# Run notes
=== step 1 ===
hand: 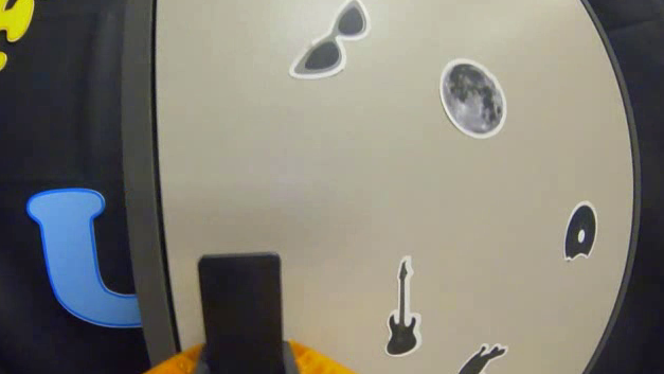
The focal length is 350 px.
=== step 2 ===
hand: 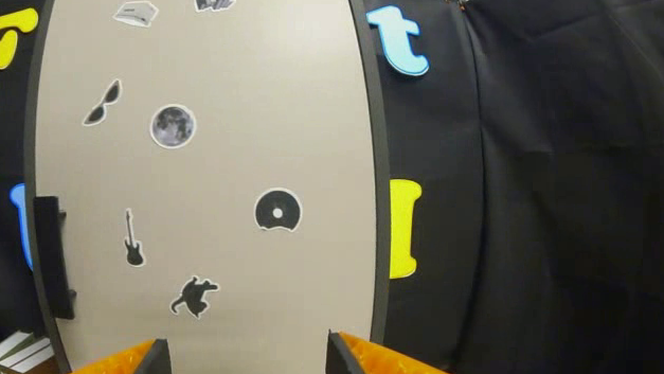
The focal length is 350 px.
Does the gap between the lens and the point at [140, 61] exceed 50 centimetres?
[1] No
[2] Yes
1
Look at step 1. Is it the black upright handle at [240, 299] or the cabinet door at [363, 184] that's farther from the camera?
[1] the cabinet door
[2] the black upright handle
1
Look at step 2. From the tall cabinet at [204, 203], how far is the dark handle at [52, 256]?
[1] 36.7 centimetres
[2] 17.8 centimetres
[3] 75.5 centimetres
2
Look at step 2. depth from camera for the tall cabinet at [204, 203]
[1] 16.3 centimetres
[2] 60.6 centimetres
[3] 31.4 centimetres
3
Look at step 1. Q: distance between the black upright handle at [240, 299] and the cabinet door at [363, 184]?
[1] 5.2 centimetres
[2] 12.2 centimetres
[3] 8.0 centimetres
3
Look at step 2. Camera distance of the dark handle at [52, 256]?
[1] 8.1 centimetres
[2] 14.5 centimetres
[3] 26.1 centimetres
3
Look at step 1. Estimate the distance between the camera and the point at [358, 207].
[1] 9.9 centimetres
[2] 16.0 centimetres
2
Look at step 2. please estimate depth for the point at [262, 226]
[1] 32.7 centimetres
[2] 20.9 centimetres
1
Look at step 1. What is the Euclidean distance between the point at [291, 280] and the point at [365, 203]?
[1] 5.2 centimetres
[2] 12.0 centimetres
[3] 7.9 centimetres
1
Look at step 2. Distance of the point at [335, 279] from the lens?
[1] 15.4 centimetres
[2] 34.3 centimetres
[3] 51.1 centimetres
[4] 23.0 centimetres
2
